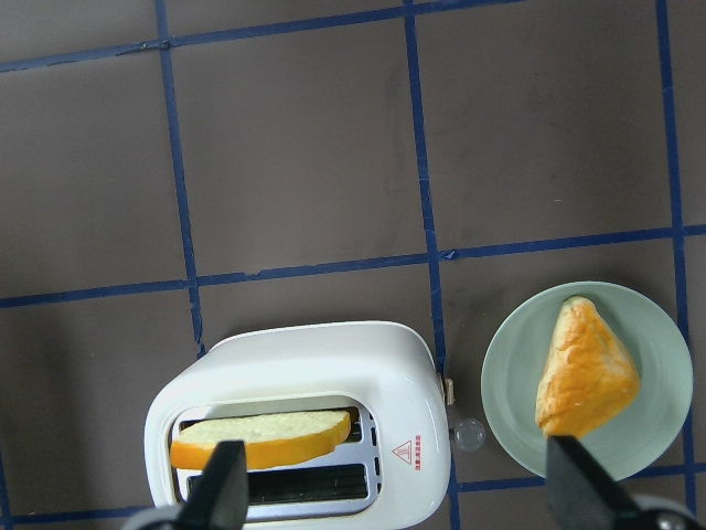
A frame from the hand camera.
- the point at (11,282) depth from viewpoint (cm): 53.3
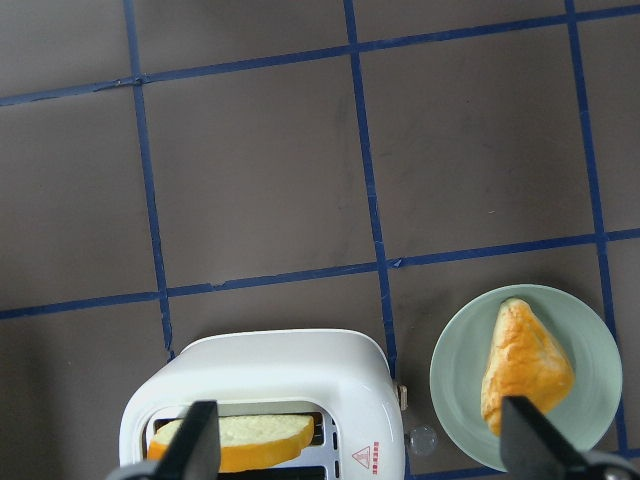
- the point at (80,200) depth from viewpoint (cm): 51.7
